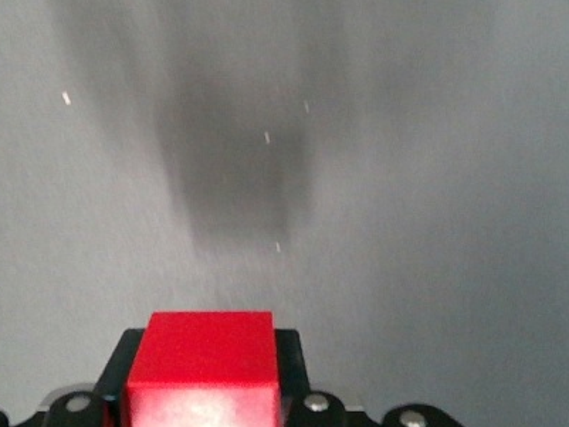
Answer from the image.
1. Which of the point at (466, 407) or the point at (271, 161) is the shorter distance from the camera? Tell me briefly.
The point at (271, 161), by the look of it.
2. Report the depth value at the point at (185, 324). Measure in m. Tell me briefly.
0.152 meters.
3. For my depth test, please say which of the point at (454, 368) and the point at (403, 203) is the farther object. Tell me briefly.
It would be the point at (454, 368).
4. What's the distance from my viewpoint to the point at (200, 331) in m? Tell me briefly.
Roughly 0.150 meters.
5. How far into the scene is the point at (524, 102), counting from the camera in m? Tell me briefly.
Looks like 0.195 meters.
